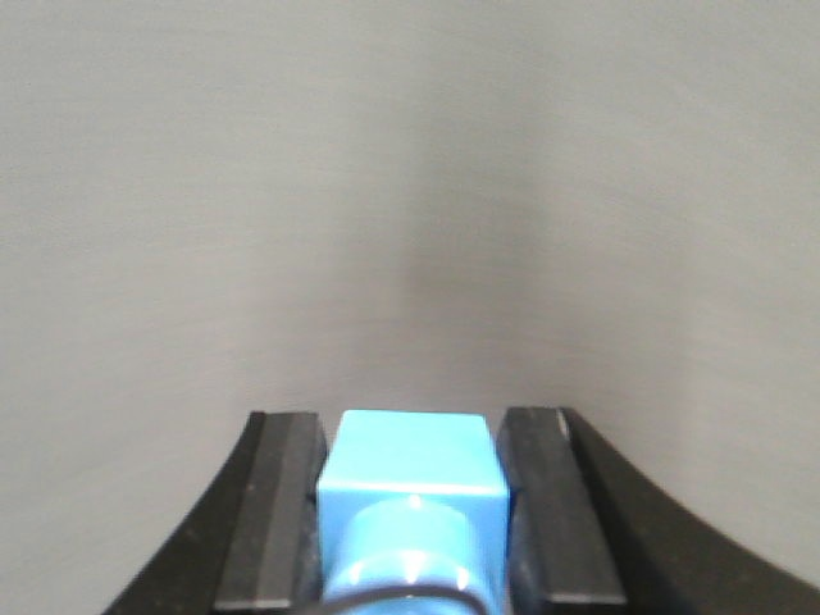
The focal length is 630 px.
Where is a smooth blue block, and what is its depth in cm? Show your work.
Pixel: (414, 493)
Edges: (318, 504), (507, 516)
Apparent span = sqrt((507 - 318)^2 + (516 - 504)^2) = 189 px
Real span ≈ 2.7 cm
Distance from the camera = focal length * real span / apparent span = 630 * 2.7 / 189 = 9.0 cm
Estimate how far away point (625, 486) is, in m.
0.086
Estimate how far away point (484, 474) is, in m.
0.092
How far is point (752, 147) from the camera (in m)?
0.279
